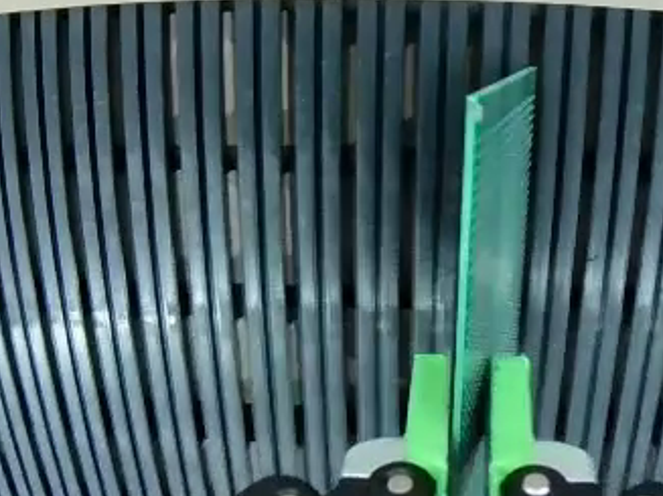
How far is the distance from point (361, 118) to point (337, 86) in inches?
0.41

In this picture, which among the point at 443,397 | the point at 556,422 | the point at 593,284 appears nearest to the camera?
the point at 443,397

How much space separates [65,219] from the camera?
20.4 centimetres

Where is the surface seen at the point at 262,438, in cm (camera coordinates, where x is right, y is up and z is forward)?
(-2.3, -5.9, 22.1)

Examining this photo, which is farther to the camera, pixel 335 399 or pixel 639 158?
pixel 335 399

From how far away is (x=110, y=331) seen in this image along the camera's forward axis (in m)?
0.215

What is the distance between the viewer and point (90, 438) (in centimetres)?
23.3

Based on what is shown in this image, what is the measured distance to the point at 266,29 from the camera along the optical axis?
0.180 metres

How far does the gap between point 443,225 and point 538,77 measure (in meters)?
0.047

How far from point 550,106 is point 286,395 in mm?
113

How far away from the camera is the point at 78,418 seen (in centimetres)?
22.7

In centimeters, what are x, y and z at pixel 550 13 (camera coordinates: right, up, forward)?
(5.4, 5.9, 16.9)

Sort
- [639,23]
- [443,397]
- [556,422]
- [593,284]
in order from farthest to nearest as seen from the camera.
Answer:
[556,422] > [593,284] > [639,23] > [443,397]

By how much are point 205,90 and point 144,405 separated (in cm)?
10.1

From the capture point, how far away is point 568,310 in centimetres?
20.1

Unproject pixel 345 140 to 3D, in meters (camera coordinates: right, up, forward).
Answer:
(0.004, 0.029, 0.193)

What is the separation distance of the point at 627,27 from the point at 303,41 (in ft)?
0.277

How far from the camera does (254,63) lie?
186 mm

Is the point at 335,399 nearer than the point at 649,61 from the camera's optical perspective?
No

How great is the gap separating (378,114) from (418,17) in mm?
28

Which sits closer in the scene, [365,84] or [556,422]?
[365,84]

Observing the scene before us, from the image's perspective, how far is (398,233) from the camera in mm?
195

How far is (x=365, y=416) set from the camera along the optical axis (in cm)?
21.5
